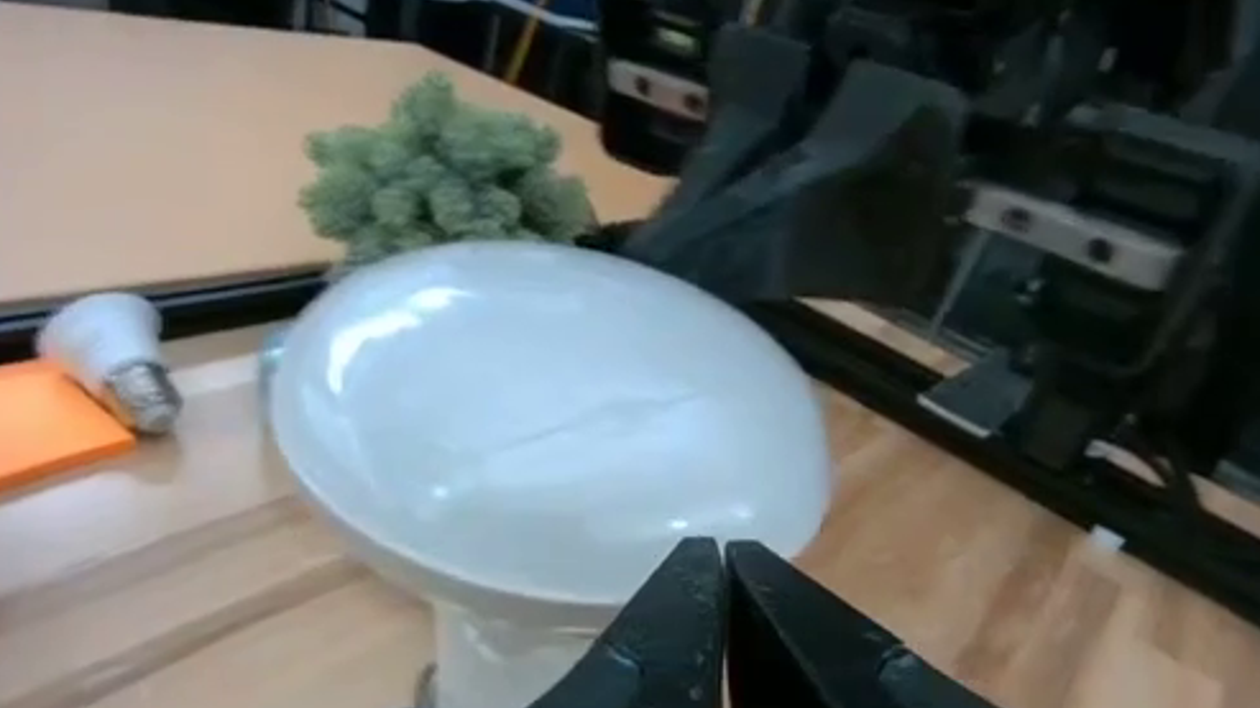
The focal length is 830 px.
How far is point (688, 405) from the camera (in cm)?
14.3
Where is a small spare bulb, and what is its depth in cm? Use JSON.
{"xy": [113, 356], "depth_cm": 35.1}
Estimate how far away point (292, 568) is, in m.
0.315
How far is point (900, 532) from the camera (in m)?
0.444
